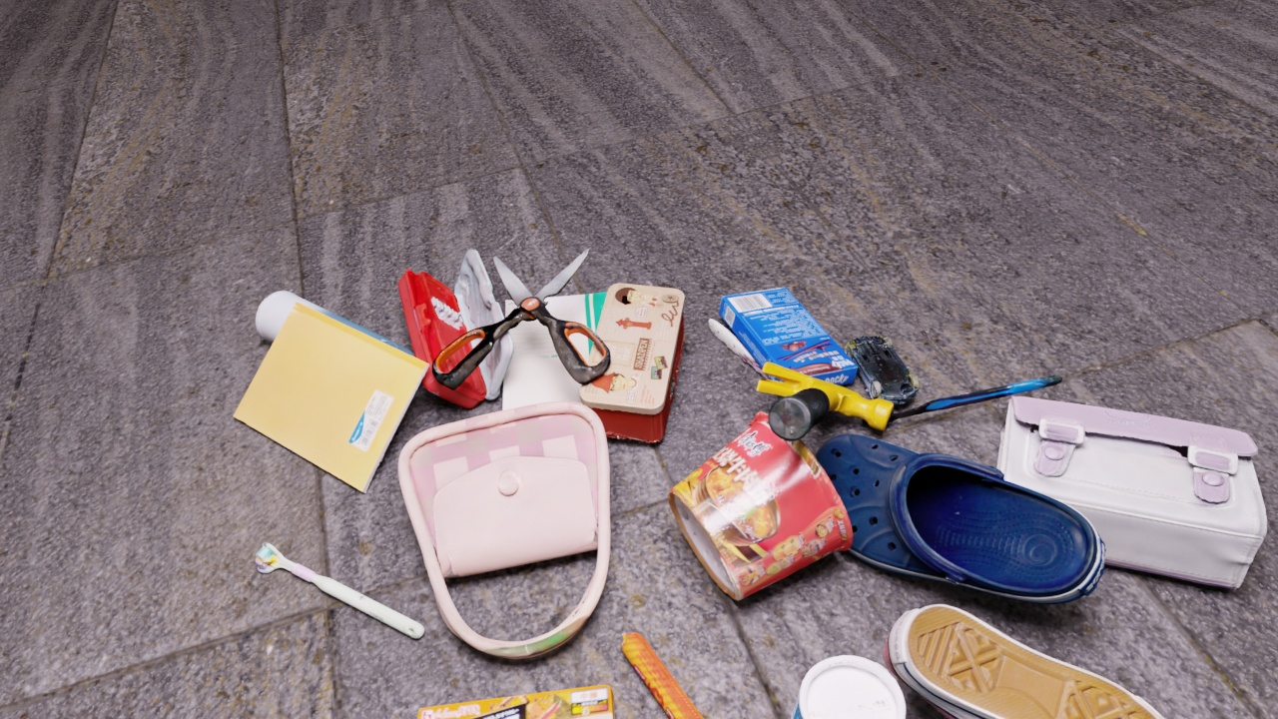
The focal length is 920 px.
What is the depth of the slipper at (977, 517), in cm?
74.9
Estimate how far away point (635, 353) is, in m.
0.92
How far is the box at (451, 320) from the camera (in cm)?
102.3
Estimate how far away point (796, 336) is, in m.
0.98
